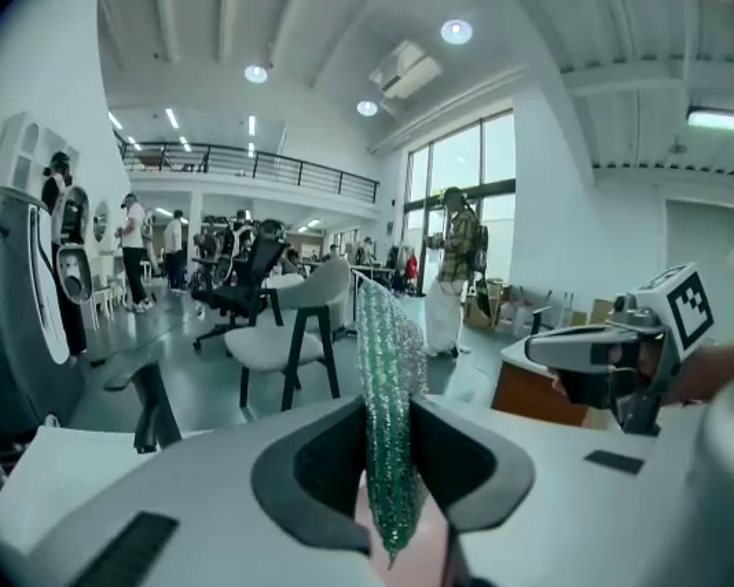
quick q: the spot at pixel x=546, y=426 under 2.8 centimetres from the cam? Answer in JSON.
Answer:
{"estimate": false}
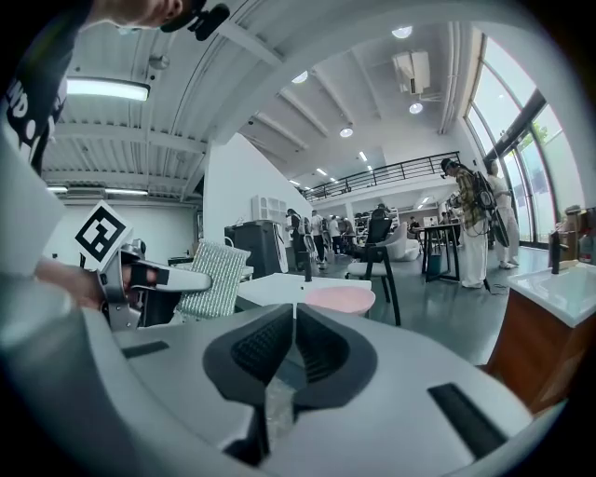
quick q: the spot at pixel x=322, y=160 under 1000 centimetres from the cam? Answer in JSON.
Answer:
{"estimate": true}
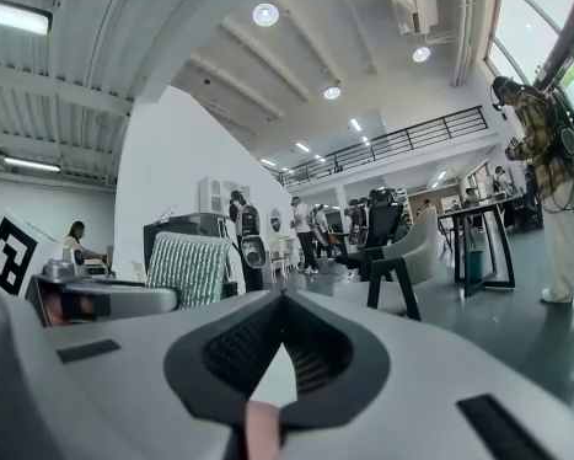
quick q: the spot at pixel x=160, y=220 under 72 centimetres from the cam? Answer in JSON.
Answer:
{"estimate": false}
